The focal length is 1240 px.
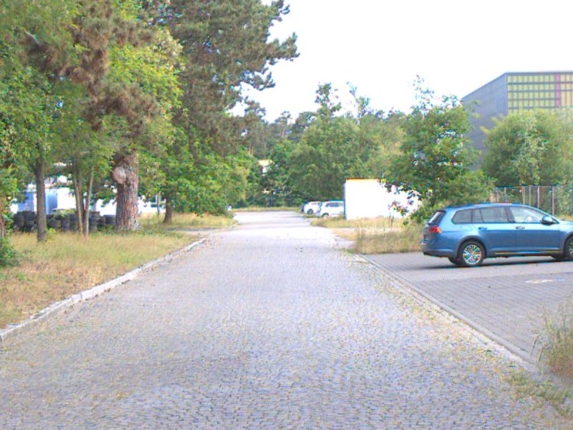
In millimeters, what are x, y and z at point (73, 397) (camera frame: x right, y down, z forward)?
(-1794, 1457, 10488)

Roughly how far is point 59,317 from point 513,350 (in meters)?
7.87

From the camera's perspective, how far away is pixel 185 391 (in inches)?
413

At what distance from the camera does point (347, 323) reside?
16.5 meters

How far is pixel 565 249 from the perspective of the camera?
100ft

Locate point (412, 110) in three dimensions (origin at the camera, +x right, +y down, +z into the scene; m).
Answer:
(4.30, -3.40, 42.34)

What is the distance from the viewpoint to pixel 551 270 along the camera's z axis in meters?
27.5

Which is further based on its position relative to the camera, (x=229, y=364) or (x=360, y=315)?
(x=360, y=315)

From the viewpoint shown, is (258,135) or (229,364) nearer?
(229,364)

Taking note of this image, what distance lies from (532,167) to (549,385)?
224 feet

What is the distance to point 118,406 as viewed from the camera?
971 cm

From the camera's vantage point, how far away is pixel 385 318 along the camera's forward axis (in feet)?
57.2

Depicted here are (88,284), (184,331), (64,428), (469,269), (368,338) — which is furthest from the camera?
(469,269)

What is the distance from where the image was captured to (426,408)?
31.2 feet

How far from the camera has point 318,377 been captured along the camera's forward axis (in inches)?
443

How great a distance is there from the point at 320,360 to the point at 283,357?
1.33 feet

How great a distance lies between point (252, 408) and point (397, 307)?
10.1 meters

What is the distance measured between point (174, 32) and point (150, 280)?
73.3ft

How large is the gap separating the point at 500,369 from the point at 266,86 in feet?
147

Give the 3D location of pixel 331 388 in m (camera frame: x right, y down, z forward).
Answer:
(0.38, 1.42, 10.66)

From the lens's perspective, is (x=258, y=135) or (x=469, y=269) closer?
(x=469, y=269)

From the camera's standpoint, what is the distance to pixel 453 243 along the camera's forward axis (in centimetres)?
3042

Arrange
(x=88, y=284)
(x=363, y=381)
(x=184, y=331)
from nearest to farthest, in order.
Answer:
(x=363, y=381)
(x=184, y=331)
(x=88, y=284)
